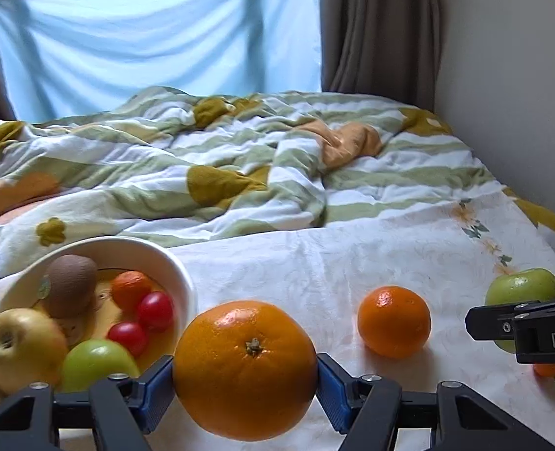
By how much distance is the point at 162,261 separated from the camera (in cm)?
30.1

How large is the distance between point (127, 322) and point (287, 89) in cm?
141.3

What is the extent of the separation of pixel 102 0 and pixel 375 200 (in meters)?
1.24

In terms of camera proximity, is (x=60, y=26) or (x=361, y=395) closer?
(x=361, y=395)

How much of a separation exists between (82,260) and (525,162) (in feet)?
3.56

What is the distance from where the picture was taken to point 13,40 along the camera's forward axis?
1066mm

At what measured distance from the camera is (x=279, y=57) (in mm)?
1404

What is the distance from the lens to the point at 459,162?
2.780 ft

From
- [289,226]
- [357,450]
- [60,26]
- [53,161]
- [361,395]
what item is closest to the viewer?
[357,450]

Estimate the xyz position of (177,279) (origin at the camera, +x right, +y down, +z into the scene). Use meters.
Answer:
(-0.081, 0.043, 0.287)

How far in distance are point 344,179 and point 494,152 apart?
0.59 m

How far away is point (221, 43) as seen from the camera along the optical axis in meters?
1.32

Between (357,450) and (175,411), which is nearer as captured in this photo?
(357,450)

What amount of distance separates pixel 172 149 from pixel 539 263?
0.88 meters

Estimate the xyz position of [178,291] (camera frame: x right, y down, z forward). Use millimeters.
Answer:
(-80, 52, 284)

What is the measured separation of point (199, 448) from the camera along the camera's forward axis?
0.20m

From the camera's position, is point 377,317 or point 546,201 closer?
point 377,317

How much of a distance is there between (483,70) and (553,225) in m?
0.69

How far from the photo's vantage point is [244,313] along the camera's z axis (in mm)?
126

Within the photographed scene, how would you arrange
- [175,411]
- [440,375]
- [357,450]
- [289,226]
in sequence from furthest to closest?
[289,226] → [440,375] → [175,411] → [357,450]

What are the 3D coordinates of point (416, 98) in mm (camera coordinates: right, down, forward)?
(559, -523, 1340)

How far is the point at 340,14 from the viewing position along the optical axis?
46.92 inches

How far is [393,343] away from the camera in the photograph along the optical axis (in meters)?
0.24
